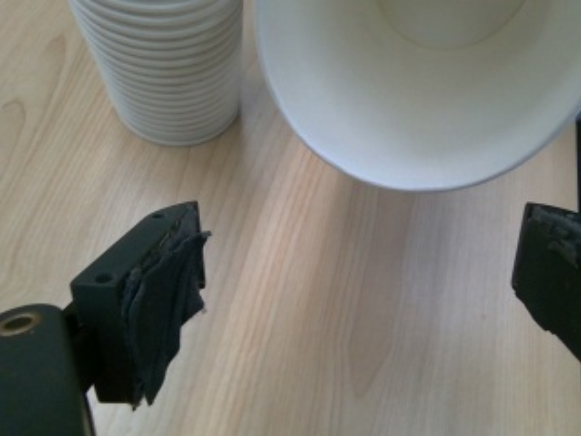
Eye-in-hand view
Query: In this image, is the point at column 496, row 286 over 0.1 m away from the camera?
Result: Yes
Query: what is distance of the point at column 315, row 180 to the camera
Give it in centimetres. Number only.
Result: 23.4
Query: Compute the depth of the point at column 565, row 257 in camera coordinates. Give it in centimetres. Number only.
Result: 7.9
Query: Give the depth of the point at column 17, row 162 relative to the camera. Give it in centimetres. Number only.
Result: 21.6
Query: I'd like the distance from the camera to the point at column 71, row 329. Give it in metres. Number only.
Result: 0.070
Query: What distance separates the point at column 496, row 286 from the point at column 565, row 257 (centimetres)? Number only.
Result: 16.2
